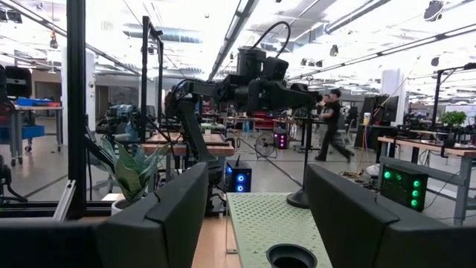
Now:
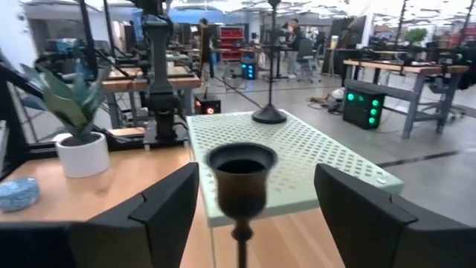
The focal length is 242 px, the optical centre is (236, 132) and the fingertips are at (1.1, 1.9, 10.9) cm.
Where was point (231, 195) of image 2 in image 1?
out of view
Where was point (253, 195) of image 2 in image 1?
out of view
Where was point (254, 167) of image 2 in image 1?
[300, 265]
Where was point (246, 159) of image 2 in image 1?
[292, 257]
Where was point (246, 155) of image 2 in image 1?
[293, 254]
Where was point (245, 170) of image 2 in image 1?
[292, 266]
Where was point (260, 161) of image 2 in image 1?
[304, 261]
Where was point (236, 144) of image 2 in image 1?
[285, 245]
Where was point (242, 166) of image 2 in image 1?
[290, 263]
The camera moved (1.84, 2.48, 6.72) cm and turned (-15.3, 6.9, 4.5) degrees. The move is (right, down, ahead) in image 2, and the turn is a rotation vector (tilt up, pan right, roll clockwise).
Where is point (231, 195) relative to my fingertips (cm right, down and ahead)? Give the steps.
Same point in image 1: out of view, so can't triangulate
Estimated depth ≈ 10.2 cm
Right of the camera = (x - centre x) × depth / focal length = (231 - 236) × 10.2 / 242 = -0.2 cm
Down from the camera = (y - centre y) × depth / focal length = (195 - 132) × 10.2 / 242 = 2.7 cm
From the fingertips = (right, down, depth) - fingertips = (-0.2, 2.7, 10.2) - (1.1, 1.9, 10.9) = (-1.3, 0.8, -0.7) cm
Between the fingers? yes
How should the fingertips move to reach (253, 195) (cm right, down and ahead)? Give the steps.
Same point in image 1: out of view, so can't triangulate
Estimated depth ≈ 10.2 cm
Right of the camera = (x - centre x) × depth / focal length = (253 - 236) × 10.2 / 242 = 0.7 cm
Down from the camera = (y - centre y) × depth / focal length = (195 - 132) × 10.2 / 242 = 2.7 cm
From the fingertips = (right, down, depth) - fingertips = (0.7, 2.7, 10.2) - (1.1, 1.9, 10.9) = (-0.4, 0.8, -0.7) cm
Between the fingers? yes
